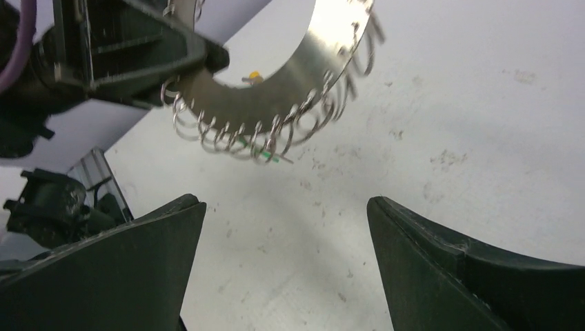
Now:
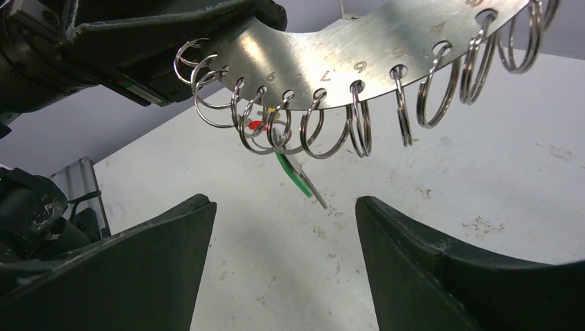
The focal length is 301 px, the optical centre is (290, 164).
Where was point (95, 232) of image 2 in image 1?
[118, 213]
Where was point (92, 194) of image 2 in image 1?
[108, 178]
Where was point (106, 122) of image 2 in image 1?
[105, 111]
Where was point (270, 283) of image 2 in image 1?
[268, 233]
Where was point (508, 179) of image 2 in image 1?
[474, 111]
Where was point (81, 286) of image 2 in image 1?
on the gripper
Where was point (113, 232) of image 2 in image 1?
[132, 210]
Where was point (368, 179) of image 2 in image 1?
[346, 130]
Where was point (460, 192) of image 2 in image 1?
[429, 129]
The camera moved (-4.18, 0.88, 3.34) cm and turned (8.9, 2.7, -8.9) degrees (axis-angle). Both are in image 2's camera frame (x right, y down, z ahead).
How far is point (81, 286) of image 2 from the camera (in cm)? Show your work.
Match in image 1: it moves with the camera, so can't triangulate
Estimated depth ≈ 5.4 cm
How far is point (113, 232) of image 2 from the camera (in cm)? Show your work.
Match in image 1: (132, 210)
Lens distortion: small
Without the rotation = (132, 210) rotated by (-8.9, -2.7, 8.9) degrees = (99, 233)
Disparity in x = 99 - 113 = -14 px
Pixels from centre = 99 - 290 = -191 px
Depth = (focal length · move right - pixels from centre · move ahead) / disparity = (301 · (-4.18) - (-191) · 3.34) / (-14) = (-1258.18 - (-637.94)) / (-14) = -620.24 / (-14) = 44.3 cm
